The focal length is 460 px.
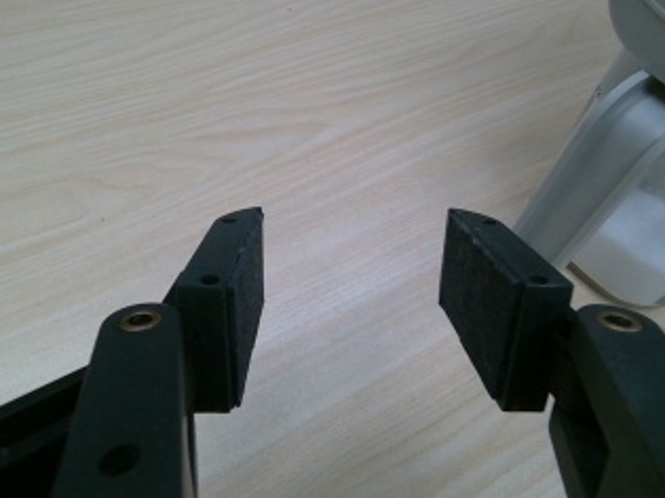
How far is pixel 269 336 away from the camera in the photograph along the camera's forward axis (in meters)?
0.171

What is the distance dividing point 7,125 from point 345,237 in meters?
0.183

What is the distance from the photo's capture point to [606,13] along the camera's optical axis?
14.28 inches

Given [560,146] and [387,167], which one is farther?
[560,146]

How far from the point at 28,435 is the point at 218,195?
0.156 m

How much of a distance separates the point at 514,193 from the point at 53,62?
0.270 meters

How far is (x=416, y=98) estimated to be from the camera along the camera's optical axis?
27.2 centimetres

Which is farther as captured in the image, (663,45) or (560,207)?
(560,207)

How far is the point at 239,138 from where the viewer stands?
238 mm

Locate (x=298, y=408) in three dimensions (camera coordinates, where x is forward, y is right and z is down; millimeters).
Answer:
(156, -12, 54)

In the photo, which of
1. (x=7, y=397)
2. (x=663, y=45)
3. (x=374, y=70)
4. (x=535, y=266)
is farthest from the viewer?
(x=374, y=70)

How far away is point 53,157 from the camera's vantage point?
8.59 inches

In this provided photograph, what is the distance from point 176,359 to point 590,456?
6.2 centimetres

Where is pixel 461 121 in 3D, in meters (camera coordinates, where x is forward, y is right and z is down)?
(0.261, 0.073, -0.073)

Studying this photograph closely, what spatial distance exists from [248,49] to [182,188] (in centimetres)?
12.6

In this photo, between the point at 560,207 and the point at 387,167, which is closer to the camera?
the point at 560,207

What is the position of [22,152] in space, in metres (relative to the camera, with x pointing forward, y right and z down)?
(0.218, -0.151, -0.047)

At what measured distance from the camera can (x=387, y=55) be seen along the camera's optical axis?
298mm

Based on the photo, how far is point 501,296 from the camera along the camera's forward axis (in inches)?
3.27

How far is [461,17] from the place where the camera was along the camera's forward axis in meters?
0.339

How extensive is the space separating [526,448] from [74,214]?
7.92 inches

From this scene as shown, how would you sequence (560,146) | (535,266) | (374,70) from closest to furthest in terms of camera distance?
(535,266) < (560,146) < (374,70)

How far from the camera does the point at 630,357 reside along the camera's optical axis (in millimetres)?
64
